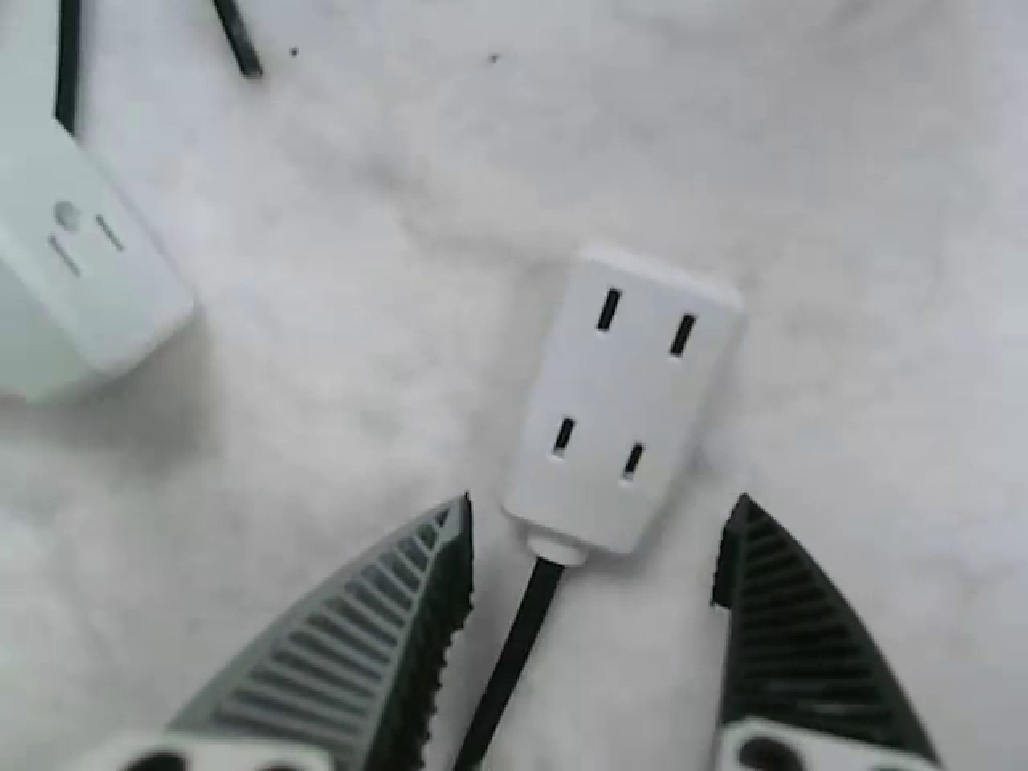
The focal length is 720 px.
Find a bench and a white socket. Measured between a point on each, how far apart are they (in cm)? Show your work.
Bench: pixel (852, 145), depth ≈ 12.4 cm
White socket: pixel (617, 402), depth ≈ 12.0 cm
Difference in the image plane ≈ 5.9 cm
Depth difference = 12.4 - 12.0 = 0.4 cm
Distance = sqrt(difference in the image plane^2 + depth difference^2) = sqrt(5.9^2 + 0.4^2) = 5.9 cm
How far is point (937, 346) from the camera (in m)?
0.128
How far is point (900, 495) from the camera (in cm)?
13.4
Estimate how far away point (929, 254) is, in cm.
12.6
